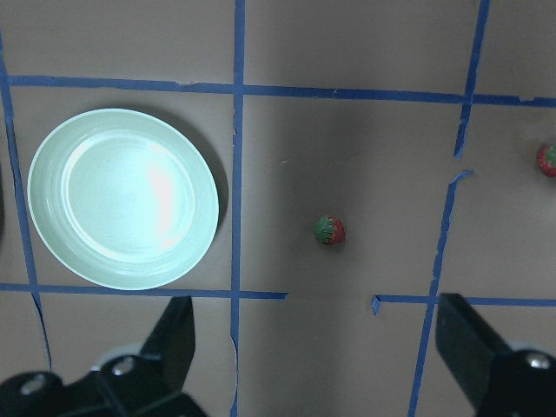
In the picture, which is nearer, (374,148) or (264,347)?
(374,148)

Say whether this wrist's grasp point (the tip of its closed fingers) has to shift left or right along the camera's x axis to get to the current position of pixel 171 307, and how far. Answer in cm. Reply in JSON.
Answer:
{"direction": "left", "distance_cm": 4.8}

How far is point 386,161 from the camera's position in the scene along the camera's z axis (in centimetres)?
44.0

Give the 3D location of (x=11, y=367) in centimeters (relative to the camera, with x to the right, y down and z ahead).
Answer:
(-34.7, 20.4, 51.3)

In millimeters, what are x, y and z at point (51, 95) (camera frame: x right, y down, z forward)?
(-237, -114, 412)

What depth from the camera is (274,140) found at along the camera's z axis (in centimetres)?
43.1

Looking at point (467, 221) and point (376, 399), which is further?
point (376, 399)

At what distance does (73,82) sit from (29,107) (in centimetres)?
5.4

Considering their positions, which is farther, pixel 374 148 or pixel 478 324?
pixel 374 148

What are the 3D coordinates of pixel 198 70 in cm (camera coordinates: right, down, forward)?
(-8.7, -13.7, 40.8)

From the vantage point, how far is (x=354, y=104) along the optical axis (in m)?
0.421

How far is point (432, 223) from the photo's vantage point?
1.521ft

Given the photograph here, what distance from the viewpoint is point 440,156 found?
0.440 m

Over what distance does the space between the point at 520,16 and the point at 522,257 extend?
26.5cm

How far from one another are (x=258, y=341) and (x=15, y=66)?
40.2 centimetres

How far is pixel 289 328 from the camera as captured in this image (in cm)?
50.2

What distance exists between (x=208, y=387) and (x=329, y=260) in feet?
0.771

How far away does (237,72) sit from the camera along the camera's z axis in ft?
1.343

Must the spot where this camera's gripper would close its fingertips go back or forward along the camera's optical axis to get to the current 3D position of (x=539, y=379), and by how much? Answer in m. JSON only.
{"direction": "back", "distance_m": 0.066}

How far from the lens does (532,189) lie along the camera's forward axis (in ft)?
1.492

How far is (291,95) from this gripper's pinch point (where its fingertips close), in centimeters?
30.0

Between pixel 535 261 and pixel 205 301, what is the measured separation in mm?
396

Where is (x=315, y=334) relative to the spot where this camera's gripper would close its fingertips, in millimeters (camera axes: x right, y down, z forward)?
(27, 119, 346)

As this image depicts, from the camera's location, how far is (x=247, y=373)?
20.54 inches

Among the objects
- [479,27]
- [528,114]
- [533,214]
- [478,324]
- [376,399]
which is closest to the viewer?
[478,324]

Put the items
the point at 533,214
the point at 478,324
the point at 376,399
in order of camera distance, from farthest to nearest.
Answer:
1. the point at 376,399
2. the point at 533,214
3. the point at 478,324

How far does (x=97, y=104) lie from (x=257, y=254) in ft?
0.765
